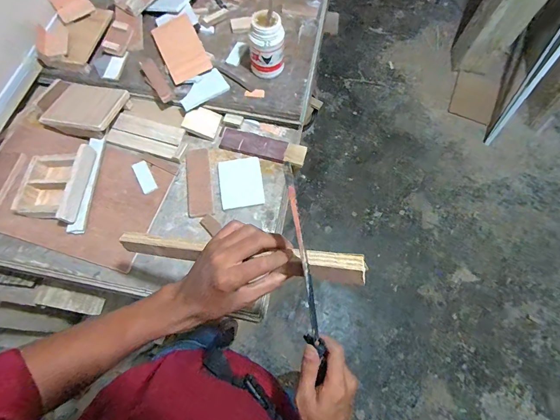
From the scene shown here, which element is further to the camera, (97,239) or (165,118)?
(165,118)

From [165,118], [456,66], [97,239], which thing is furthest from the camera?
[456,66]

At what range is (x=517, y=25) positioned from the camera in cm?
152.6

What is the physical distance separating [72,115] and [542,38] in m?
2.323

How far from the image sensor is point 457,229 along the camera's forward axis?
1.515 metres

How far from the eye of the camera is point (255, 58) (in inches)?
27.38

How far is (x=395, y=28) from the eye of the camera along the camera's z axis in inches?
77.49

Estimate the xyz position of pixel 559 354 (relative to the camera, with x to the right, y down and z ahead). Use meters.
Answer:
(1.145, 0.585, 1.339)

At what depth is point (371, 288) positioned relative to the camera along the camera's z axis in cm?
140.2

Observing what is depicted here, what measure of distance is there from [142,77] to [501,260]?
5.307 ft

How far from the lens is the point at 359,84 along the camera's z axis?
1.803 meters

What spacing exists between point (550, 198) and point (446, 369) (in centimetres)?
99.6

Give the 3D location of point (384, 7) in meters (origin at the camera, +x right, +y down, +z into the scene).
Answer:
(0.701, -1.361, 2.028)

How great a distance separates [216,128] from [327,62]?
1.349m

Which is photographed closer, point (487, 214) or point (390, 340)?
point (390, 340)

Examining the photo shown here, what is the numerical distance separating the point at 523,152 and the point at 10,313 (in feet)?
7.517

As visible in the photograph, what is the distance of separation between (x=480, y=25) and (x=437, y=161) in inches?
30.09

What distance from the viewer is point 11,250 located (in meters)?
0.642

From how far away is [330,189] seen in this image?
1.571m

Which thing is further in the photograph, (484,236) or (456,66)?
(456,66)

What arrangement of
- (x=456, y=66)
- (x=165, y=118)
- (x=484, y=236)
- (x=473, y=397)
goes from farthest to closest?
1. (x=456, y=66)
2. (x=484, y=236)
3. (x=473, y=397)
4. (x=165, y=118)

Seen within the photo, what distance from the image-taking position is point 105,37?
2.412ft

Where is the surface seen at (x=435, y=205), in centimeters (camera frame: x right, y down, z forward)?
(75.1, -2.8, 152.9)
